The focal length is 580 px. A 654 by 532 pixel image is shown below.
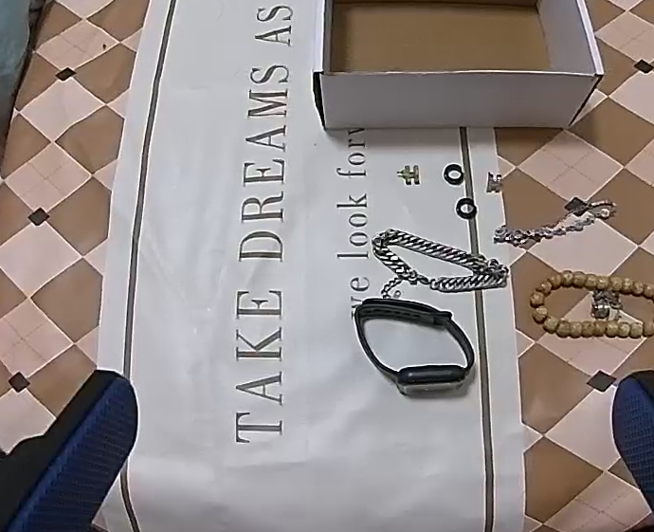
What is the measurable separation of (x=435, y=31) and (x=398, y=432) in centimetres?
29.2

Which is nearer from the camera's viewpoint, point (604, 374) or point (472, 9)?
point (604, 374)

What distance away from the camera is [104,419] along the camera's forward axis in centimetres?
10.2

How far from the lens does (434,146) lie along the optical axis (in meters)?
0.39

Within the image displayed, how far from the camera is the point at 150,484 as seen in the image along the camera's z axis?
33.9 cm

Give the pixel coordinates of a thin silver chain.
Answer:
[563,227]

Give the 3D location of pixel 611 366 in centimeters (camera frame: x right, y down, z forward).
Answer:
(18.0, 6.8, 33.8)

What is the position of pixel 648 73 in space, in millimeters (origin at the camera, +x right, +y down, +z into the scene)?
(258, -150, 397)

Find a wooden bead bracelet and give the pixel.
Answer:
(594, 306)

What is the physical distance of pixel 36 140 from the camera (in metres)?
0.41

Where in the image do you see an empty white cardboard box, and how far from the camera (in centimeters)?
(451, 34), 41.3 centimeters

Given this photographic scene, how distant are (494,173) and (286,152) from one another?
0.14 m

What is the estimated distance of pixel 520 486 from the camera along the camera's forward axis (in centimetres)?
32.7

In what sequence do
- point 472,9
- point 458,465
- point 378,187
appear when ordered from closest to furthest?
1. point 458,465
2. point 378,187
3. point 472,9

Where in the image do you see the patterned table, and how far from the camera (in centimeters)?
(215, 320), 36.6 centimeters

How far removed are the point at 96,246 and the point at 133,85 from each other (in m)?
0.13

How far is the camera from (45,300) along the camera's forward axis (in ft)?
1.23

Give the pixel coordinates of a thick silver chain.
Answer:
[441, 268]

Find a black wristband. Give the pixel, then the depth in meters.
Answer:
(415, 345), 0.356 meters

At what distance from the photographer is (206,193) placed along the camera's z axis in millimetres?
390

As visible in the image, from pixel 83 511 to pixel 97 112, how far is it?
383 mm

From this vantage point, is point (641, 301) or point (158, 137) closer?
point (641, 301)

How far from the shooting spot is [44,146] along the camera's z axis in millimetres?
408
